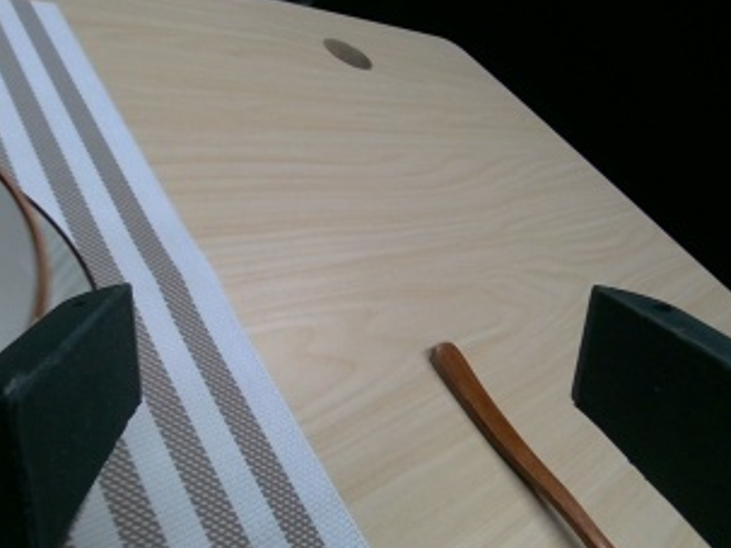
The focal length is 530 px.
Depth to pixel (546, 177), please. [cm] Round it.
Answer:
Around 50 cm
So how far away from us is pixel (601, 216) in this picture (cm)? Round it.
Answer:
Around 50 cm
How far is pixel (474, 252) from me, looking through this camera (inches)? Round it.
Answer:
Around 14 in
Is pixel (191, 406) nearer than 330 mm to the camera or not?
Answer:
Yes
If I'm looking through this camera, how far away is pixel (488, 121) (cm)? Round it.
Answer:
Around 52 cm
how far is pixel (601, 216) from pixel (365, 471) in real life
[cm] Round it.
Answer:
Around 39 cm
